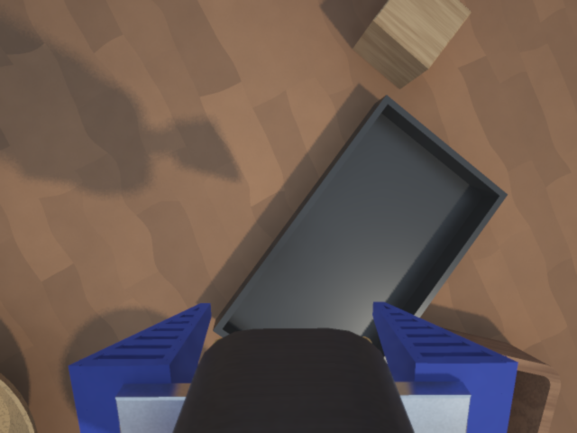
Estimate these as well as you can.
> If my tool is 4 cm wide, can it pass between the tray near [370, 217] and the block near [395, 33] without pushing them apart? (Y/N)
N
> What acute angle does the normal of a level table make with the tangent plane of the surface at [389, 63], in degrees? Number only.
0
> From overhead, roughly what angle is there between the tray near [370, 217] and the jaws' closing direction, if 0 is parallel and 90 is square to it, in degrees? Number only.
53
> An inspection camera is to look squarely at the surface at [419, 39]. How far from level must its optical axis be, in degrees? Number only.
90
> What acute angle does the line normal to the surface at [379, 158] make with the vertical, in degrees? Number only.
0
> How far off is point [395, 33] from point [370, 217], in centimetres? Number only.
11
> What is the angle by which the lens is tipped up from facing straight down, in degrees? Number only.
7
